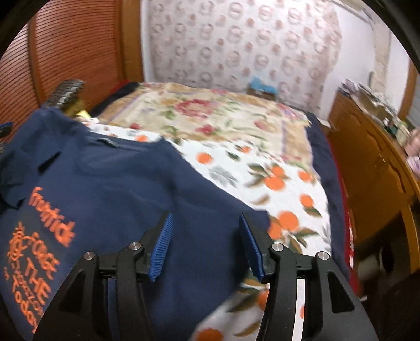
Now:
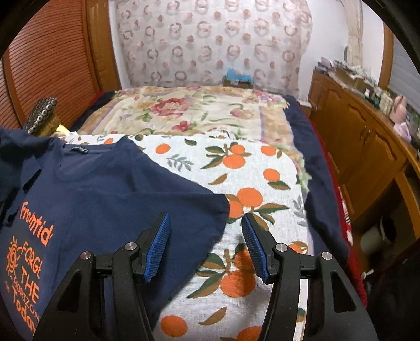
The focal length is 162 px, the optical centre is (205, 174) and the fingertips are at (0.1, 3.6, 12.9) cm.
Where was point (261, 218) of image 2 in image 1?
[296, 240]
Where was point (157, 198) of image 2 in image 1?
[200, 212]
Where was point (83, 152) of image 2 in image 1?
[111, 145]
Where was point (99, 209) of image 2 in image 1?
[131, 215]
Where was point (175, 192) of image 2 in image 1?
[219, 207]
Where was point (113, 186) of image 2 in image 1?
[150, 192]
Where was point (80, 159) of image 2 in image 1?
[109, 153]
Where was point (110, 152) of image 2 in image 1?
[147, 152]
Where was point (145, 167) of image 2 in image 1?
[187, 176]
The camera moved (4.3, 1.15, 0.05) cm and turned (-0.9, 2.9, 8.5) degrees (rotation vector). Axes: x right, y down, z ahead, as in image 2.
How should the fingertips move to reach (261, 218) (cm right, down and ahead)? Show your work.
Same point in image 1: (296, 240)
Lens distortion: too large to triangulate
Depth ≈ 14.2 cm
Right of the camera ≈ 5.3 cm
Down from the camera ≈ 4.2 cm
From the fingertips = (right, down, depth) − fingertips = (5.3, 4.2, 14.2) − (0.1, 3.6, 12.9) = (5.2, 0.6, 1.3) cm
If I closed now, would that point be between the fingertips? no
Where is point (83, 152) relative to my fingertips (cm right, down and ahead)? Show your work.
Same point in image 1: (111, 145)
Lens distortion: too large to triangulate
Depth ≈ 22.1 cm
Right of the camera ≈ -21.4 cm
Down from the camera ≈ -3.7 cm
From the fingertips = (right, down, depth) − fingertips = (-21.4, -3.7, 22.1) − (0.1, 3.6, 12.9) = (-21.5, -7.3, 9.2) cm
If I closed now, would that point be between the fingertips? no
